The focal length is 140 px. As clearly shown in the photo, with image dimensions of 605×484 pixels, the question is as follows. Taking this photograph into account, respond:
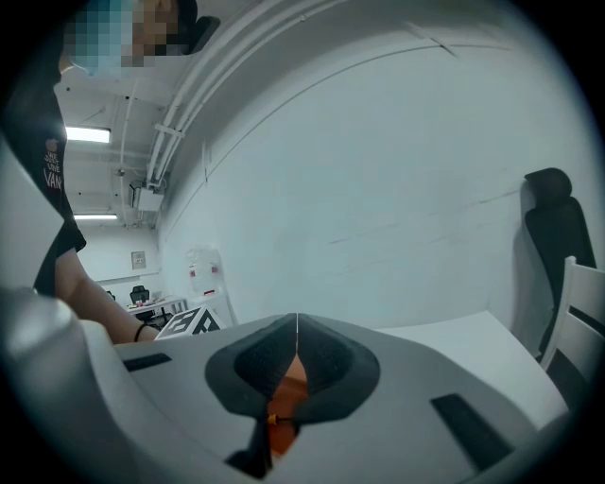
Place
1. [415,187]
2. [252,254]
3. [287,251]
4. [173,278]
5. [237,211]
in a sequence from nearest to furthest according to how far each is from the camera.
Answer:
[415,187], [287,251], [252,254], [237,211], [173,278]

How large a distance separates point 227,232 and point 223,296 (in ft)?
1.888

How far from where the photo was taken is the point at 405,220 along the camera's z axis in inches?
20.47

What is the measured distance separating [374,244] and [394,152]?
0.433 m

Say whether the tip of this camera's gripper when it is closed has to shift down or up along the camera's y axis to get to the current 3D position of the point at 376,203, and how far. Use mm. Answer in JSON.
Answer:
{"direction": "up", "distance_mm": 220}

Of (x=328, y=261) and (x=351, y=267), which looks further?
(x=328, y=261)

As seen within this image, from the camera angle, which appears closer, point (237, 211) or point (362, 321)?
point (362, 321)

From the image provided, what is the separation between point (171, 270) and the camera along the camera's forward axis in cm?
227.5

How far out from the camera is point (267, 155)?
0.884 meters

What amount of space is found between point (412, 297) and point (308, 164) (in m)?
0.838

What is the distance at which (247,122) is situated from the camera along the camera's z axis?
1.011 m

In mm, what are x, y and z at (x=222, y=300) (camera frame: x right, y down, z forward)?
(-699, 520, 1121)

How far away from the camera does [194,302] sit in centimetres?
98.2

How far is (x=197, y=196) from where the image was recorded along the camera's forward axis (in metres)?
1.474

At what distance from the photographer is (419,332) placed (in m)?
0.289

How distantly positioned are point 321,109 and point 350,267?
0.935 m

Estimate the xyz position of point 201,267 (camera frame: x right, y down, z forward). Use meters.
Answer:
(-0.872, 0.231, 1.092)

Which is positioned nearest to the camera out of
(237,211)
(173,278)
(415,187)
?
(415,187)

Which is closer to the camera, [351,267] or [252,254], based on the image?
[351,267]

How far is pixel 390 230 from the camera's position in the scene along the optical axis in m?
0.552

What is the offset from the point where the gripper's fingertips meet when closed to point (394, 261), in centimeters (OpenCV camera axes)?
(40.6, 3.2, 43.9)

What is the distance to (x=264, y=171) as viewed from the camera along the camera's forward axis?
0.900m

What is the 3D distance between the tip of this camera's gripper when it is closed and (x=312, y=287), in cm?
66.8

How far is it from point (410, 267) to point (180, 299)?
2.915 metres

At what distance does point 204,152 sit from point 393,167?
1.911 m

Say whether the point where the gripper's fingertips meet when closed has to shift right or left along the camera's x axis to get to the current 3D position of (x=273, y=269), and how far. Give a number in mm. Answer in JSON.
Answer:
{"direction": "left", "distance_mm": 167}

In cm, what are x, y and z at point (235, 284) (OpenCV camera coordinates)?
(-53.8, 34.9, 108.6)
